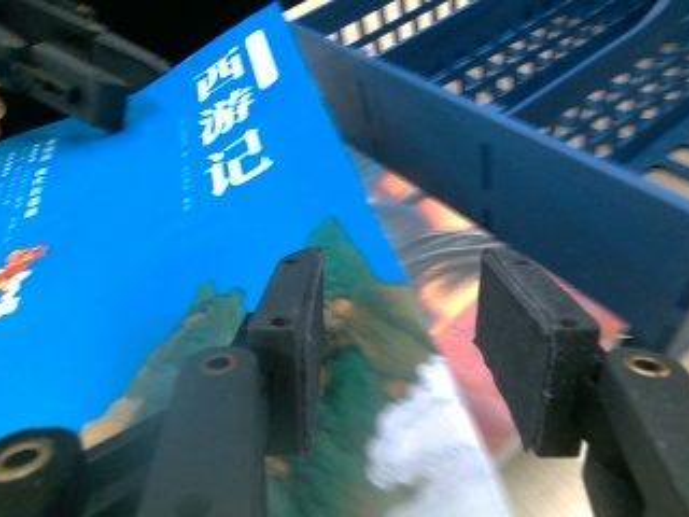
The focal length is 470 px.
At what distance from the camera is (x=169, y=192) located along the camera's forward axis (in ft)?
0.564

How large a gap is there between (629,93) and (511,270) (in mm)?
178

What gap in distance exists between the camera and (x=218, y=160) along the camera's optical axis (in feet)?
0.572

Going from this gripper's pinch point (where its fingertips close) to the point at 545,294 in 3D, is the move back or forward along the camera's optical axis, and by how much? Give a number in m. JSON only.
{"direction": "back", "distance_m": 0.034}

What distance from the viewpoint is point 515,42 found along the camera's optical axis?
268mm

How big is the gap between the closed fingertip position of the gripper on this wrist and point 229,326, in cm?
4.6

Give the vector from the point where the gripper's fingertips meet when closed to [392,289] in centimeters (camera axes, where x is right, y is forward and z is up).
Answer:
(0.0, 0.9, -0.2)

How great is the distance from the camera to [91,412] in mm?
121

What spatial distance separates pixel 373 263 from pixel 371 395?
0.113 feet

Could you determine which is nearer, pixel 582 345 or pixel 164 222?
pixel 582 345

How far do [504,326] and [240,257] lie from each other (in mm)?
82

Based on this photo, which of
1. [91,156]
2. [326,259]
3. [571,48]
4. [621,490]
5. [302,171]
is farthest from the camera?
[571,48]

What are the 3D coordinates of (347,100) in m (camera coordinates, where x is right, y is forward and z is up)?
(0.002, 0.246, 0.083)

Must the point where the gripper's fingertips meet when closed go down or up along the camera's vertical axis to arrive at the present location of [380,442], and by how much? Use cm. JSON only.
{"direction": "down", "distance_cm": 3.5}

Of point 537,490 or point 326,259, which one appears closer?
point 326,259

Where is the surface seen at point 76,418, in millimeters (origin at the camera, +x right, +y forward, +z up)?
(-68, 121, -41)

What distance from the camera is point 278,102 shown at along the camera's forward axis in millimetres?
179

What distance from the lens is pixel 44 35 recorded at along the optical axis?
0.238 meters

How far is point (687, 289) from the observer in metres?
0.132

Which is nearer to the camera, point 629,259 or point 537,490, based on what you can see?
point 629,259

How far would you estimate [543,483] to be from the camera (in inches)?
6.70

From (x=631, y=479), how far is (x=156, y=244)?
142 millimetres

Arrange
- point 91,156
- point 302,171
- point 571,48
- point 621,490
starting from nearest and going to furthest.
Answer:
point 621,490, point 302,171, point 91,156, point 571,48

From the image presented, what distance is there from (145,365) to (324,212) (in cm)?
6.4

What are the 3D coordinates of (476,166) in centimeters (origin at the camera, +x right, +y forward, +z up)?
(5.3, 18.4, 3.6)

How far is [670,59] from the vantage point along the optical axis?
0.712 feet

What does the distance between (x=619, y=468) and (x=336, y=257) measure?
83mm
